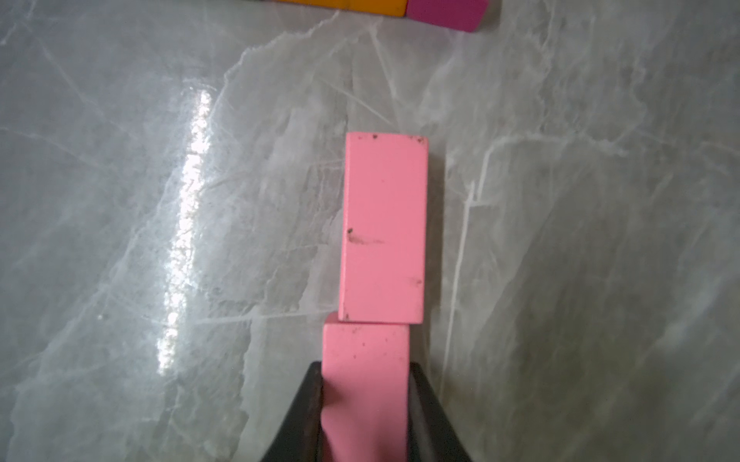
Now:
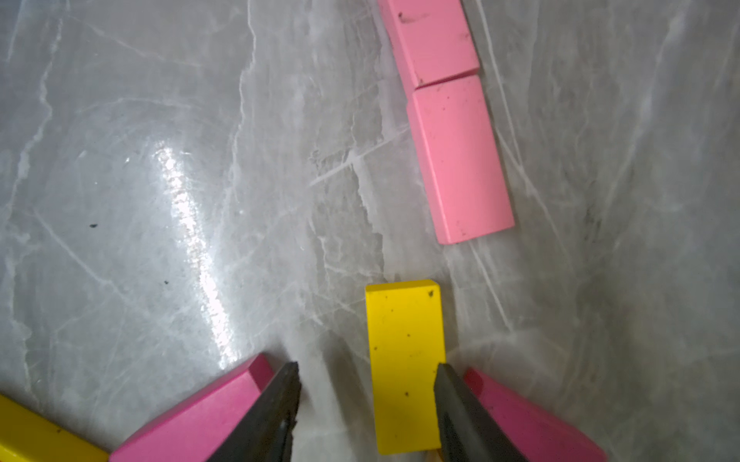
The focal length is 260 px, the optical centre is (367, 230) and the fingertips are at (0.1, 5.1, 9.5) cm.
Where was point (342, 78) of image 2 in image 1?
[282, 222]
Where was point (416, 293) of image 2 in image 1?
out of view
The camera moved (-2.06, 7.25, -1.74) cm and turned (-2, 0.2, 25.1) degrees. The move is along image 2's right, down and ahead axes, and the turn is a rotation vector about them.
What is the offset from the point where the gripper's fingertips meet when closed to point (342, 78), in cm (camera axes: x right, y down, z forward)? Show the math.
In image 1: (282, 222)
Lens distortion: small
Without the rotation = (282, 222) rotated by (2, -0.2, -25.1) degrees = (284, 250)
Parallax in y = 250 - 78 = 172 px
Pixels from centre = 250 - 230 = 20 px
Depth = (focal length * move down - pixels from centre * move ahead) / parallax = (260 * 7.25 - 20 * (-1.74)) / 172 = (1885 - (-34.8)) / 172 = 1919.8 / 172 = 11.2 cm
Right of the camera ≈ -1.1 cm
Down from the camera ≈ -6.1 cm
Offset = (right, down, depth) - fingertips = (-1.1, -6.1, 11.2) - (0.1, 5.1, 9.5) = (-1.2, -11.2, 1.7) cm
Between the fingers? no
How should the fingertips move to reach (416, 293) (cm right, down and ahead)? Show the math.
In image 1: out of view, so can't triangulate
Depth ≈ 10.2 cm
Right of the camera ≈ 1.9 cm
Down from the camera ≈ 2.3 cm
Offset = (right, down, depth) - fingertips = (1.9, 2.3, 10.2) - (0.1, 5.1, 9.5) = (1.8, -2.8, 0.7) cm
Between the fingers? no
